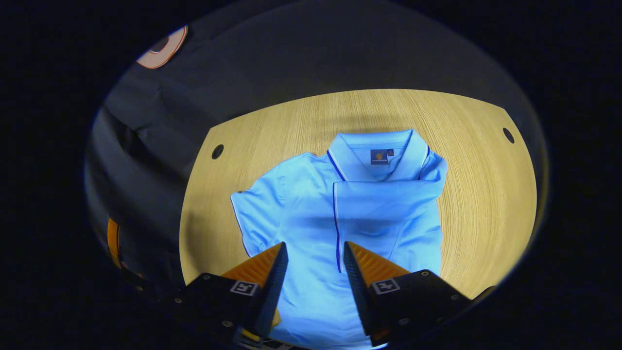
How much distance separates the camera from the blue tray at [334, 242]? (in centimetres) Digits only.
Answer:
no blue tray in this image
Give a pixel on the shirt, and its distance along the optical axis in centimetres.
Answer:
[311, 204], 25.1 cm
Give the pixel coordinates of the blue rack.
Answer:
not in view
